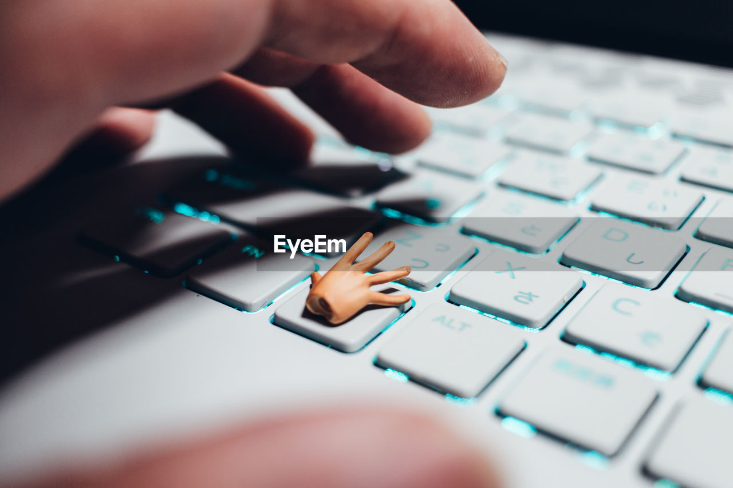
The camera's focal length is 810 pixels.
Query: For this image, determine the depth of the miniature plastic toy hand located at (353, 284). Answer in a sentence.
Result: From the viewpoint of this photo, the miniature plastic toy hand located at (353, 284) is 106 millimeters away.
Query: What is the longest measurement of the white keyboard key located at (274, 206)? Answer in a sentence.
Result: The longest measurement of the white keyboard key located at (274, 206) is around 34 millimeters.
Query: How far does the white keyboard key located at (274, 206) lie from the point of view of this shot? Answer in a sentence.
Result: The camera is separated from the white keyboard key located at (274, 206) by 133 millimeters.
